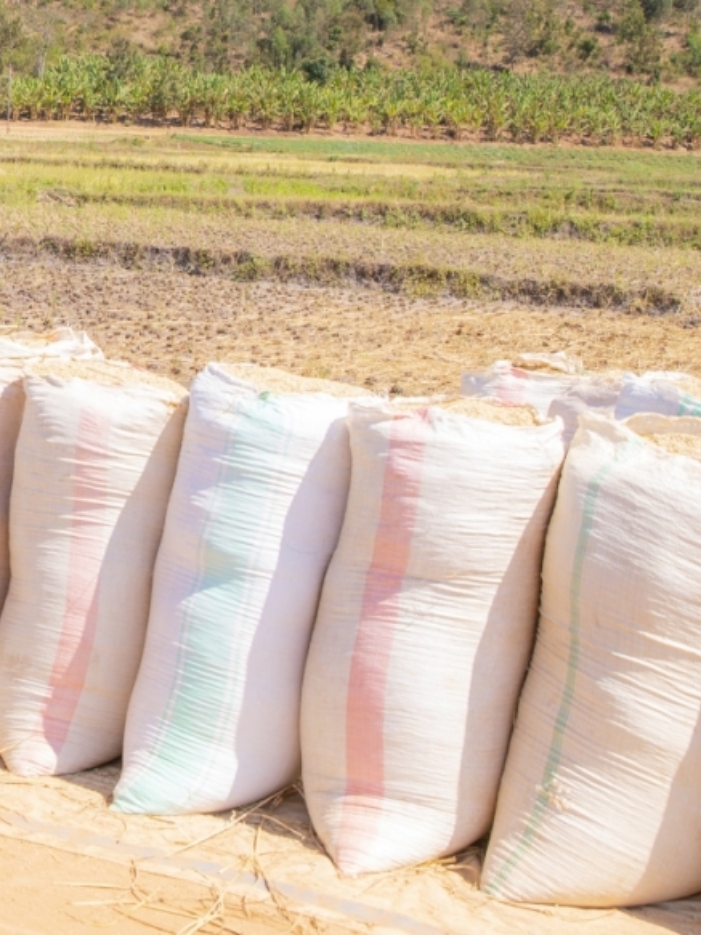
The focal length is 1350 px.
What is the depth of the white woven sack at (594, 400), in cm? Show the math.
Edge pixels: (560, 418), (627, 374)
Physical size ≈ 21.4 cm
Size in the image = √((627 − 560)² + (418 − 374)²) = 80 px
Depth = focal length × physical size / size in the image = 1350 × 21.4 / 80 = 361.1 cm
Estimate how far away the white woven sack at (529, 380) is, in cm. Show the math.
Edge pixels: (461, 381), (582, 378)
Physical size ≈ 33.3 cm
Size in the image = √((582 − 461)² + (381 − 378)²) = 121 px
Depth = focal length × physical size / size in the image = 1350 × 33.3 / 121 = 371.5 cm
